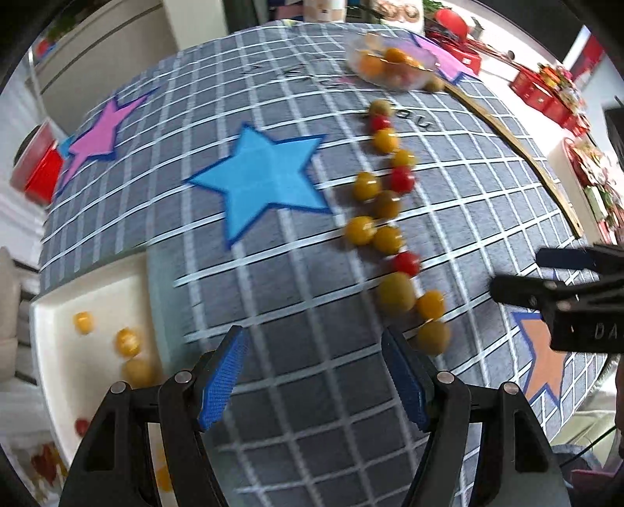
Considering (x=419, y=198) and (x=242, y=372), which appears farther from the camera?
(x=419, y=198)

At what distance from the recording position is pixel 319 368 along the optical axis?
143 mm

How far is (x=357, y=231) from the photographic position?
0.510 feet

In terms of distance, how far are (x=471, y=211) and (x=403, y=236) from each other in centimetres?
7.8

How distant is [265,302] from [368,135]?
17.2 cm

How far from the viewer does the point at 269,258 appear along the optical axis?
0.163 meters

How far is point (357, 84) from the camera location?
0.224m

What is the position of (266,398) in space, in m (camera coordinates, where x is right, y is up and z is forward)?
(-0.031, -0.086, 0.137)

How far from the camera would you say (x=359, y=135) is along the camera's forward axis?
196 mm

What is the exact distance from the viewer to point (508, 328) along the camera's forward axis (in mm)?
149

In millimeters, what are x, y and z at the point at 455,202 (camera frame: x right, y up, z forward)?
(123, 55, 179)

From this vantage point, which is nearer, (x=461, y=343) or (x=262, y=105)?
(x=461, y=343)

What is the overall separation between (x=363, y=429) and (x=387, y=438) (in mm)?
20

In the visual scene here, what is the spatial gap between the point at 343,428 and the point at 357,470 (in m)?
0.039

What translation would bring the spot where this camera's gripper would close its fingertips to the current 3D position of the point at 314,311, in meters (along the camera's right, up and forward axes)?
(0.000, 0.005, 0.023)

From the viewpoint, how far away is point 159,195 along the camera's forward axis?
0.582ft

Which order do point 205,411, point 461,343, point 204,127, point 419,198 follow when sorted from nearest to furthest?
1. point 205,411
2. point 461,343
3. point 419,198
4. point 204,127

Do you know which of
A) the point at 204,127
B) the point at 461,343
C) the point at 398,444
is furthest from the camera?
the point at 204,127

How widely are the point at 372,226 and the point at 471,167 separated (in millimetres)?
147

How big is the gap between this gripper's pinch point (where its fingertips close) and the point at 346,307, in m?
0.033

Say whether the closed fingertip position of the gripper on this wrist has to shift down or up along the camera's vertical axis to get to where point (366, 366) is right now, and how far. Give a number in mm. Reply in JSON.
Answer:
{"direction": "down", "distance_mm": 31}

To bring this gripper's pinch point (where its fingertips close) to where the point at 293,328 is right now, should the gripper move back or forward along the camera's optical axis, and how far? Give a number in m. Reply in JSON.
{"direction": "forward", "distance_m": 0.020}

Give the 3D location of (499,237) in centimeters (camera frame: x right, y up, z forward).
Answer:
(17.0, 2.6, 17.1)

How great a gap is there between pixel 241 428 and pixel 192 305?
0.302 ft

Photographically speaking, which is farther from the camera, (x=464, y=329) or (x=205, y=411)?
(x=464, y=329)

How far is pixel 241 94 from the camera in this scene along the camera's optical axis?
215mm

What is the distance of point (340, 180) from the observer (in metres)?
0.181
